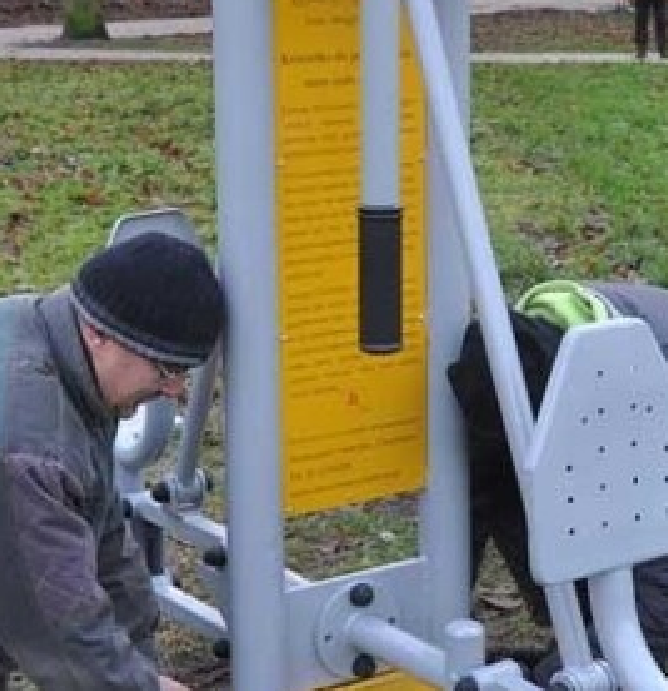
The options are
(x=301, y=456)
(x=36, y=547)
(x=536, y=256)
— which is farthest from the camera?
(x=536, y=256)

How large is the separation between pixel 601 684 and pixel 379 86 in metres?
0.93

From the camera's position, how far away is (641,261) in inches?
302

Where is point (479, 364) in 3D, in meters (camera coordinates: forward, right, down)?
(3.03, 0.24, 0.03)

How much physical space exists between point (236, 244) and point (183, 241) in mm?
103

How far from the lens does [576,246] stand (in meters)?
8.07

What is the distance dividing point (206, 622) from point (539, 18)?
69.5ft

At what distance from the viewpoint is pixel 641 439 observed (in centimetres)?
273

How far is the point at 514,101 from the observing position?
1326cm

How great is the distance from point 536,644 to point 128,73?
36.6ft

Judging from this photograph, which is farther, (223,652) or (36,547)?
(223,652)

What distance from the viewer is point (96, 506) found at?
2.97m

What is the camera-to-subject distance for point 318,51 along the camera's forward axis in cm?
312

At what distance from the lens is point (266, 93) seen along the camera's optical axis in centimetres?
304

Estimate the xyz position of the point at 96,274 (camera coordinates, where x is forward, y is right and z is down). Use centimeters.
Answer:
(281, -36, -11)

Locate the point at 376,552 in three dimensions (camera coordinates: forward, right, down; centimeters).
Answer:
(465, 11, 51)

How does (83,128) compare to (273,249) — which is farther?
(83,128)

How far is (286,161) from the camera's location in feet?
10.3

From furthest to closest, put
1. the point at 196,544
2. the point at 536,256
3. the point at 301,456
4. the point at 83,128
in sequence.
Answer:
the point at 83,128, the point at 536,256, the point at 196,544, the point at 301,456

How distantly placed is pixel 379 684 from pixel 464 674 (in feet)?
1.30

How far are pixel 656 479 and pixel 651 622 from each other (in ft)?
1.76

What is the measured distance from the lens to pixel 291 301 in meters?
3.21

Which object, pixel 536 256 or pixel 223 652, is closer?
pixel 223 652
